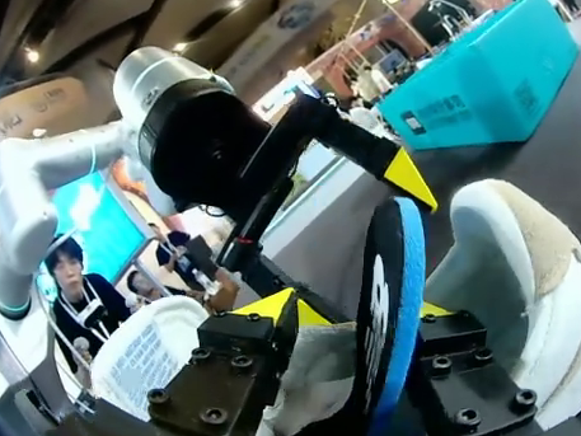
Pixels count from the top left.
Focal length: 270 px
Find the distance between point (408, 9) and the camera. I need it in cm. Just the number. 420.7
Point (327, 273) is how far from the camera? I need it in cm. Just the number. 43.8
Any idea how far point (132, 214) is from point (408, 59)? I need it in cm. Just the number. 633.0
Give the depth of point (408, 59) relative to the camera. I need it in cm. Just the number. 500.9
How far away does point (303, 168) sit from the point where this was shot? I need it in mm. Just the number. 1370
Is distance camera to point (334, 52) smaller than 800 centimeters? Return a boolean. true
